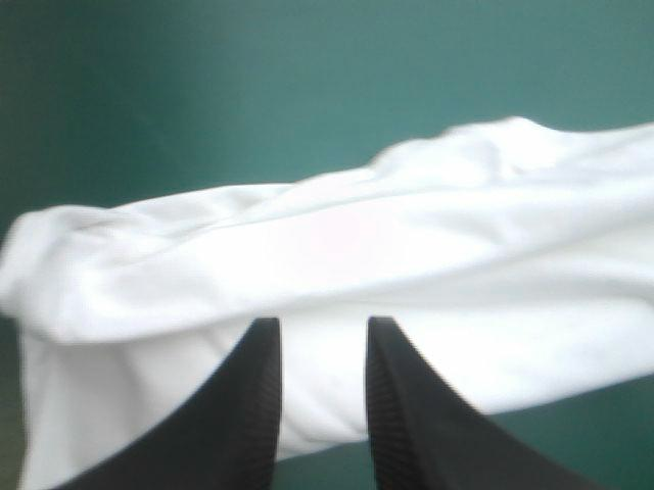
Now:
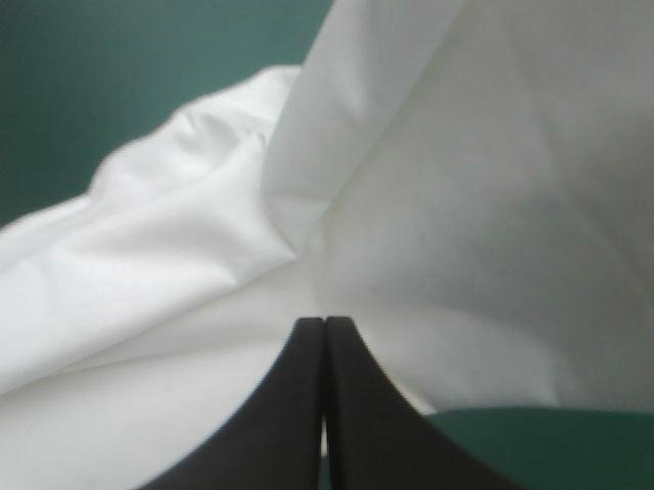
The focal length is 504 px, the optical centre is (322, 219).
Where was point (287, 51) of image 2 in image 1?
[540, 98]
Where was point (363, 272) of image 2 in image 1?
[561, 286]
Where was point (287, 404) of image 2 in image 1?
on the gripper
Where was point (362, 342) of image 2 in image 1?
on the gripper
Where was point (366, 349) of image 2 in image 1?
on the gripper
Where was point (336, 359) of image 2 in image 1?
on the gripper
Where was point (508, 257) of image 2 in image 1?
out of view
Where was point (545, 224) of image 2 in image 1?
out of view
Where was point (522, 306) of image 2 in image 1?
out of view
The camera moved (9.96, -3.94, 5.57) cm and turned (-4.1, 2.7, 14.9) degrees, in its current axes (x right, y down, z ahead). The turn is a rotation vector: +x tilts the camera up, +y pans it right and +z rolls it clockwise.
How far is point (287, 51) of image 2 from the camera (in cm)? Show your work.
Same point in image 1: (540, 98)
Lens distortion: small
Without the rotation = (540, 98) rotated by (4.1, -2.7, -14.9) degrees = (474, 12)
Disparity in x = 474 - 287 = 187 px
Pixels from centre = 474 - 322 = 152 px
Depth = (focal length * move right - pixels from centre * move ahead) / disparity = (504 * 9.96 - 152 * 5.57) / 187 = (5019.84 - 846.64) / 187 = 4173.2 / 187 = 22.3 cm
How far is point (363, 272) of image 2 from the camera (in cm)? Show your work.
Same point in image 1: (561, 286)
Lens distortion: small
Without the rotation = (561, 286) rotated by (4.1, -2.7, -14.9) degrees = (536, 190)
Disparity in x = 536 - 363 = 173 px
Pixels from centre = 536 - 322 = 214 px
Depth = (focal length * move right - pixels from centre * move ahead) / disparity = (504 * 9.96 - 214 * 5.57) / 173 = (5019.84 - 1191.98) / 173 = 3827.86 / 173 = 22.1 cm
